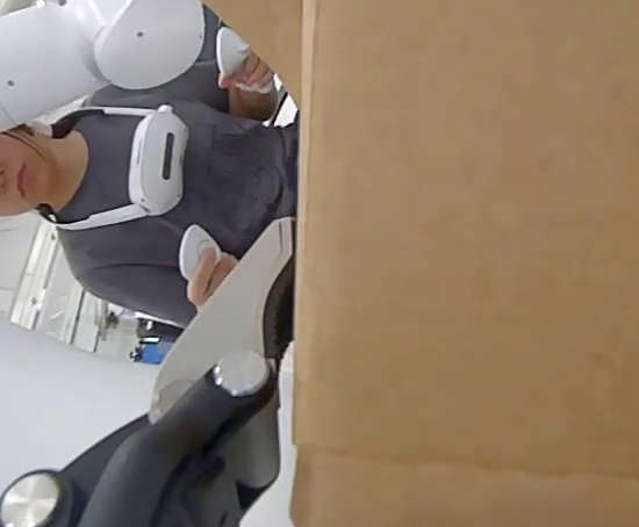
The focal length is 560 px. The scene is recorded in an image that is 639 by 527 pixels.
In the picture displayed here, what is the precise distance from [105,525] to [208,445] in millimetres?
17

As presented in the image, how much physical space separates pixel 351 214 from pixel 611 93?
0.107 feet

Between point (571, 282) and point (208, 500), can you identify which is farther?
point (208, 500)

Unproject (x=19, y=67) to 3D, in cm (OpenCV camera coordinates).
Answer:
(-24.8, -16.0, 43.6)

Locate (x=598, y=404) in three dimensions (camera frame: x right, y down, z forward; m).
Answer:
(0.026, 0.013, 0.053)

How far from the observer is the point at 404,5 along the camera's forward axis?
67 mm

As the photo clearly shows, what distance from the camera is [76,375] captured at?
405mm

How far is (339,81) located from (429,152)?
0.049 ft

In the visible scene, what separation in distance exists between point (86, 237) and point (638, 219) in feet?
3.057

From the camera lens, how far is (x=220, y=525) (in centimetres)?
8.0

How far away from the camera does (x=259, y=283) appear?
10.4 centimetres

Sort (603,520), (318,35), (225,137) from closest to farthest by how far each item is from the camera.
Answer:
(603,520)
(318,35)
(225,137)

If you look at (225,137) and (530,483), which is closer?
(530,483)

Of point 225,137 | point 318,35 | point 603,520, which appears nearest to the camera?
point 603,520

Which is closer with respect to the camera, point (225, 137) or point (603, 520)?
point (603, 520)

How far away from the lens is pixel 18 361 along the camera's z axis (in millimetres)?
383

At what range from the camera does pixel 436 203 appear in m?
0.061

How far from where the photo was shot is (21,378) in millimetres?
377

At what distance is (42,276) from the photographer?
18.035ft

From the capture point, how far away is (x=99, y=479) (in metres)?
0.078

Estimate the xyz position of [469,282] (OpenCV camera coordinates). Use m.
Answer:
(0.015, 0.002, 0.058)

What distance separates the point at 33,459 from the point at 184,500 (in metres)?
0.347

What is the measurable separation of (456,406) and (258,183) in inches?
34.32
